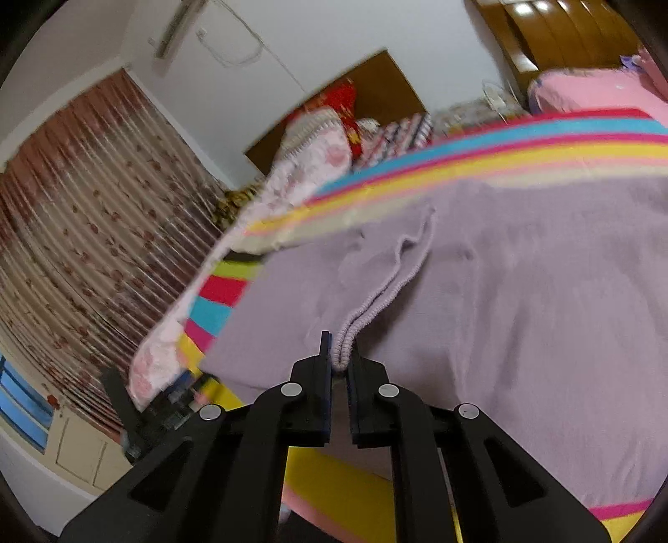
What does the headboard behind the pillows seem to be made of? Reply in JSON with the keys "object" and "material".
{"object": "headboard", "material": "wood"}
Now determine: the surface at x=287, y=157 or the spot at x=522, y=293, which is farther from the camera?
surface at x=287, y=157
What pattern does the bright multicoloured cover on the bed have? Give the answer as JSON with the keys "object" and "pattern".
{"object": "bed cover", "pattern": "stripes"}
Could you estimate how far the surface at x=502, y=158 is from the camera (meters)? Just the number.
0.279
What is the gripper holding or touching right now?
The gripper is pinching a fold of the greyish-purple fabric lying on the bed.
what depth is the surface at x=220, y=203 at
Give it in meters. Just the number.
2.267
So how far is the surface at x=287, y=157 from the spot at x=522, y=293 (meters)? Just the number.
1.557
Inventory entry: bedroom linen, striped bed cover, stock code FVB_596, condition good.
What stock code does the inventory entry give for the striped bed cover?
The stock code given is FVB_596.
